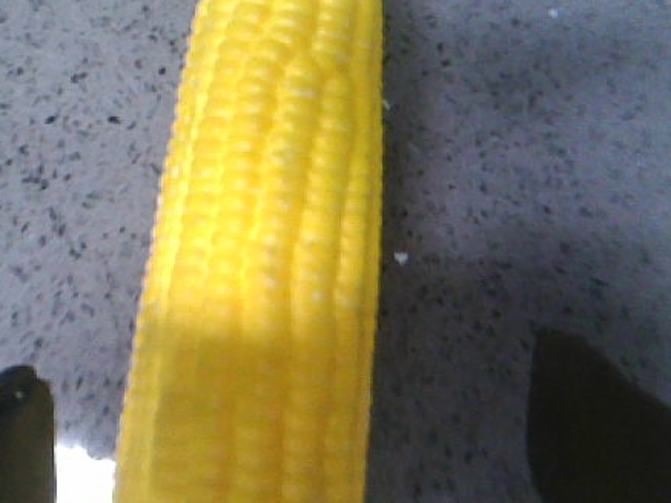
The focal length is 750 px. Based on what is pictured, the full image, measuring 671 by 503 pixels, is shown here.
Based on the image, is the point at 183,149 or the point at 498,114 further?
the point at 498,114

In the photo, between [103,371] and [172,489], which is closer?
[172,489]

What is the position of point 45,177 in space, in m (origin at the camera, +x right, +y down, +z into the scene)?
(-0.073, -0.019, 0.184)

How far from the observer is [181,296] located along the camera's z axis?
0.474 feet

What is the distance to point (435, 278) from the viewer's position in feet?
0.63

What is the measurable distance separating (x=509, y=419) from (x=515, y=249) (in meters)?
0.04

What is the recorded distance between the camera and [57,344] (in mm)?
182

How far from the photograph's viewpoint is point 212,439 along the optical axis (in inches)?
5.39

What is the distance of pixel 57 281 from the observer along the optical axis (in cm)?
18.3

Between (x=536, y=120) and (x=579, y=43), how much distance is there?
23 mm

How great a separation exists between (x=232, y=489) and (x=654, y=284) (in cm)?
11.9

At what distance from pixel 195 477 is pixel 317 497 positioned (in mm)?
23

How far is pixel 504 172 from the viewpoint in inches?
7.64

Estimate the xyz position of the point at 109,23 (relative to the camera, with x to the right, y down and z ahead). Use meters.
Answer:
(-0.058, -0.059, 0.189)

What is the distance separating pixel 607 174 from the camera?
7.72 inches

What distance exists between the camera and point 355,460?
15.0 cm

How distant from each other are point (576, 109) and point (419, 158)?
42 mm

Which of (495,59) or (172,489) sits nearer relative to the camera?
(172,489)

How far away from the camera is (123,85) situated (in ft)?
0.62

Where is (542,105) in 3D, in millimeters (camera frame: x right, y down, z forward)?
(53, -38, 196)

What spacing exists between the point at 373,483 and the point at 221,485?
0.06 m
